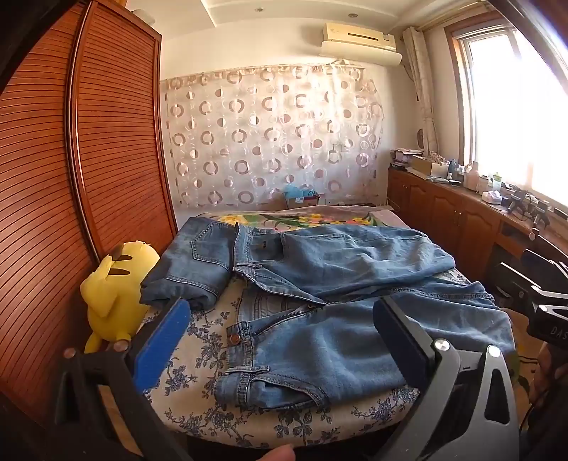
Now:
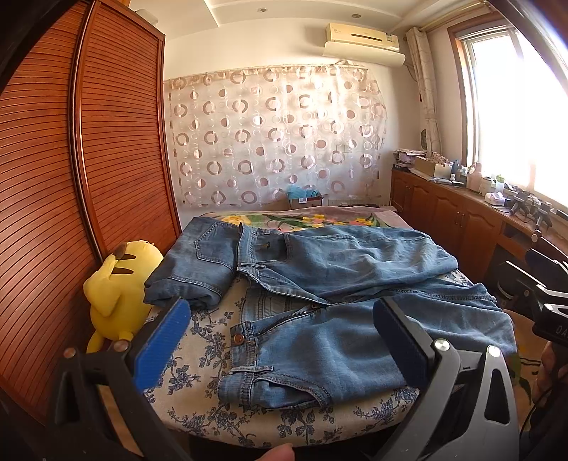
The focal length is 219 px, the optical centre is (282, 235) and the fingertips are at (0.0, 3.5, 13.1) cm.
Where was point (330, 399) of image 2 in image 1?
[327, 399]
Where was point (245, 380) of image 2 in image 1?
[242, 380]
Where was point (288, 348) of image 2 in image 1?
[285, 348]
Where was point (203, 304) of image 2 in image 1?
[199, 304]
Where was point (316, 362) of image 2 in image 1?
[313, 362]
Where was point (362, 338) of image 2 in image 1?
[359, 337]
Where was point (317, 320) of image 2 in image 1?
[314, 320]
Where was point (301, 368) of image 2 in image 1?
[298, 368]
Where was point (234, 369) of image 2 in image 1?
[230, 370]
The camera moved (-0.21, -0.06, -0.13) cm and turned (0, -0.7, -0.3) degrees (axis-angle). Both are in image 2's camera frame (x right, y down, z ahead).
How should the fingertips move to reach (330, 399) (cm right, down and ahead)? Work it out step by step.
Match in image 1: (327, 399)
Lens distortion: too large to triangulate
Estimated depth ~ 17.8 cm
Right of the camera ~ 5.1 cm
Down from the camera ~ 17.2 cm
Offset = (right, down, depth) - fingertips = (5.1, 17.2, 17.8) - (0.0, 3.5, 13.1) = (5.1, 13.7, 4.7) cm
Between the fingers? no
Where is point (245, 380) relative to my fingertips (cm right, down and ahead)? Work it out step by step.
Match in image 1: (242, 380)
Lens distortion: too large to triangulate
Estimated depth ~ 20.4 cm
Right of the camera ~ -4.1 cm
Down from the camera ~ 16.3 cm
Offset = (right, down, depth) - fingertips = (-4.1, 16.3, 20.4) - (0.0, 3.5, 13.1) = (-4.1, 12.8, 7.3) cm
Between the fingers? no
